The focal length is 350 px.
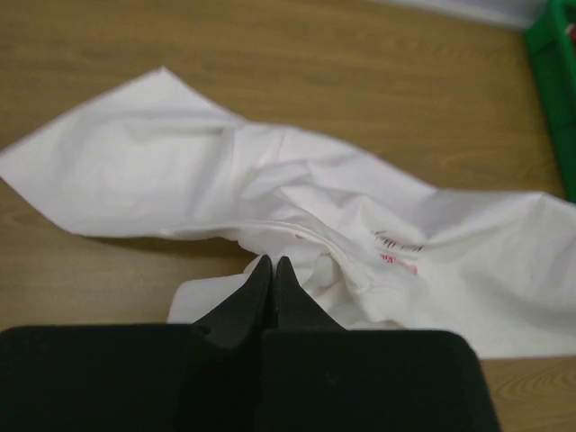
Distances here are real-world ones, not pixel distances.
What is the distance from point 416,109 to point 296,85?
14.9 cm

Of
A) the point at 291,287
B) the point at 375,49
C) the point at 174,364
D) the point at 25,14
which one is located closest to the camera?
the point at 174,364

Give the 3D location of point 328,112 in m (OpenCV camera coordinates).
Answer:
(0.040, -0.115, 0.378)

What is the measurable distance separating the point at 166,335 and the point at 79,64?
14.38 inches

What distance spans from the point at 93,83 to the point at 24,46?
2.48 inches

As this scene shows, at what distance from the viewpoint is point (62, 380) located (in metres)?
0.030

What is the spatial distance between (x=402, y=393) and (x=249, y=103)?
352mm

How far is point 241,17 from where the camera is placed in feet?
1.237

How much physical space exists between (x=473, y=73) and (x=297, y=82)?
0.256 metres

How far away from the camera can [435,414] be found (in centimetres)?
2.8

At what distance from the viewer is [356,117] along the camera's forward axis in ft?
1.270

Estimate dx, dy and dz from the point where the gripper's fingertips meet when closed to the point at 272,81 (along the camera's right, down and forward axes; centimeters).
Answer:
(-1.3, -16.4, 21.8)

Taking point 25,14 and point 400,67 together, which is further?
point 400,67

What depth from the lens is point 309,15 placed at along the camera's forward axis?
0.404m

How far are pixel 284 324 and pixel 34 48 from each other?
36.5cm

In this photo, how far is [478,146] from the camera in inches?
17.03

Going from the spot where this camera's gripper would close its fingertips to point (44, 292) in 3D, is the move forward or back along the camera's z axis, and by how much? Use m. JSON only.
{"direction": "forward", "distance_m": 0.116}

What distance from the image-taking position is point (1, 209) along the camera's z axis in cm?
26.9

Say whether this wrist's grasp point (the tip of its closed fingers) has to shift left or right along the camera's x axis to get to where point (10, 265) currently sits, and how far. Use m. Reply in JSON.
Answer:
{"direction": "left", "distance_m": 0.206}

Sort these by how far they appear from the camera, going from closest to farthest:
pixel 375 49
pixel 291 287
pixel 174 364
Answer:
pixel 174 364, pixel 291 287, pixel 375 49

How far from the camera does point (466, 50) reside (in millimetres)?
470

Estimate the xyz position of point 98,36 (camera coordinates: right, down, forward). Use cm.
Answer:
(-17.9, -17.2, 32.6)

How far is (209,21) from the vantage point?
14.32 inches

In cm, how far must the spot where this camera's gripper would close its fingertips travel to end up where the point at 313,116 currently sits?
25.8

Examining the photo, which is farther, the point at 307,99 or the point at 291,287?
the point at 307,99

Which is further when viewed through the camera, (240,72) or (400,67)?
(400,67)

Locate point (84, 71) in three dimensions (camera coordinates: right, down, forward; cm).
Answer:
(-18.5, -13.4, 31.3)
